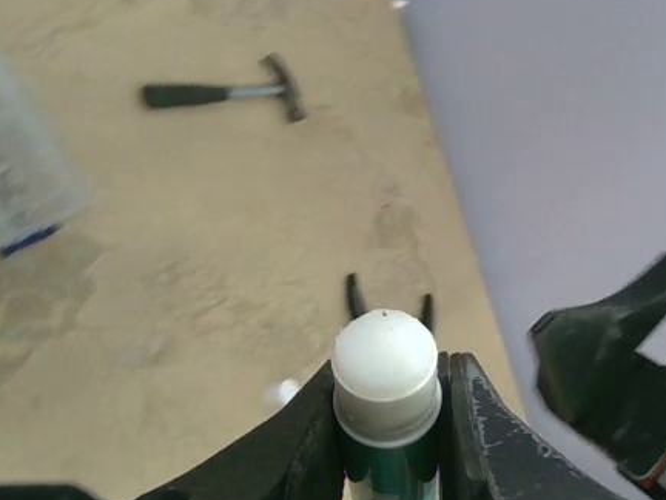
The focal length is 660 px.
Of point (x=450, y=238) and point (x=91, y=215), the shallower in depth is point (x=91, y=215).
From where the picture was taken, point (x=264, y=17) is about 669 mm away.
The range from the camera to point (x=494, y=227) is 855 mm.
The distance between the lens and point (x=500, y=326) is 859 mm.
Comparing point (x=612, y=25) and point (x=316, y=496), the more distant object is point (x=612, y=25).
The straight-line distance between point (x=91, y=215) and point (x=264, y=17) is 292 mm.
